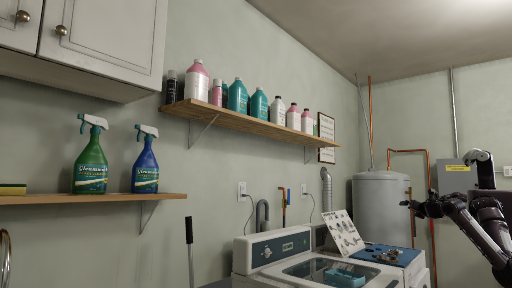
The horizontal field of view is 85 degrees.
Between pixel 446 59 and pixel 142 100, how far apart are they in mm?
2695

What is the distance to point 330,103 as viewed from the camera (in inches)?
107.45

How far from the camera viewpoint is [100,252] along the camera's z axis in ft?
3.401

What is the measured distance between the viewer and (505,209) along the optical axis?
1.283m

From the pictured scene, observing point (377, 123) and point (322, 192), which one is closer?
point (322, 192)

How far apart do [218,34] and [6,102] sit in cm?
104.8

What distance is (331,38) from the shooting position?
225.5cm

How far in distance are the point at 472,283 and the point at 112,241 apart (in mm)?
2972

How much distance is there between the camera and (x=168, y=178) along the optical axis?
4.201ft

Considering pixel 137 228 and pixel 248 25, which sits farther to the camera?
pixel 248 25

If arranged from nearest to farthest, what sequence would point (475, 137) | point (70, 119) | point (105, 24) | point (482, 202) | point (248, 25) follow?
point (105, 24) < point (70, 119) < point (482, 202) < point (248, 25) < point (475, 137)

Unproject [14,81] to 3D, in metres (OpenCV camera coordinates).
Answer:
(-0.759, -0.197, 0.880)

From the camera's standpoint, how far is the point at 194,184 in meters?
1.392

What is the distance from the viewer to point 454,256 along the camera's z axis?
258.5cm

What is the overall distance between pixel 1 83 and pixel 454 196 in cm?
244.7

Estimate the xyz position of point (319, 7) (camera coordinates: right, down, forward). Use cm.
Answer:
(42.3, -91.0, 186.5)

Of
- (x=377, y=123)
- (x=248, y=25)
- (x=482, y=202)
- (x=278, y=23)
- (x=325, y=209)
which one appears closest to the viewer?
(x=482, y=202)

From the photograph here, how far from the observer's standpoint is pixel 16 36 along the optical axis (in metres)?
0.687

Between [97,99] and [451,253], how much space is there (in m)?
3.104

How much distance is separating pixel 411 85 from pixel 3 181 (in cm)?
332.4

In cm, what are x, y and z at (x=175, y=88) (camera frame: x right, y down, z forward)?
(-36.3, -25.0, 126.1)

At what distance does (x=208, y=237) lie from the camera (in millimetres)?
1436
